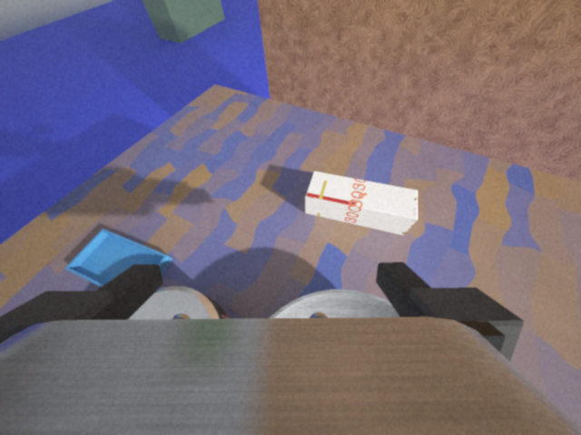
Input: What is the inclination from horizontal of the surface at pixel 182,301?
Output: 0 deg.
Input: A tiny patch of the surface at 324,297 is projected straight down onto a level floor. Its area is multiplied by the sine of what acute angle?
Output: 22 deg.
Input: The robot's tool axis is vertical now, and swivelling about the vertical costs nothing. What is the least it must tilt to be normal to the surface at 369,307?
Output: 59 deg.
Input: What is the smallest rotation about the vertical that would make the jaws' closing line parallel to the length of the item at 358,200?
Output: 18 deg.
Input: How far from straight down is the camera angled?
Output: 32 deg.
